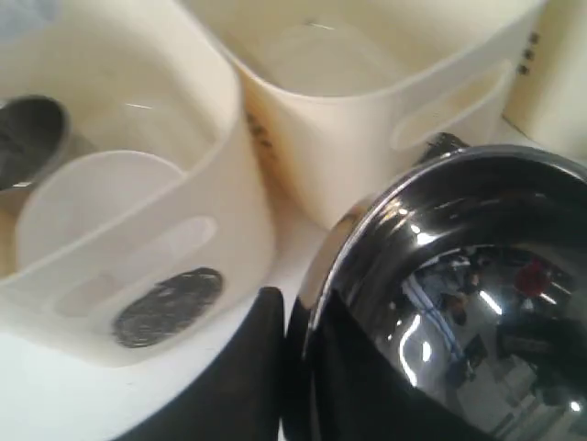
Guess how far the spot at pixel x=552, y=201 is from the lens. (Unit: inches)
5.7 inches

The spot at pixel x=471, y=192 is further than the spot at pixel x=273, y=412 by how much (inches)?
3.1 inches

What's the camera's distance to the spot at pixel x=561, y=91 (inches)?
11.6 inches

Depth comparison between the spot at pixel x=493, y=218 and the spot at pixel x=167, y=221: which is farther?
the spot at pixel x=167, y=221

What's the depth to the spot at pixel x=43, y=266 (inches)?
6.7 inches

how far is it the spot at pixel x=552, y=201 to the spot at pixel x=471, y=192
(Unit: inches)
1.0 inches

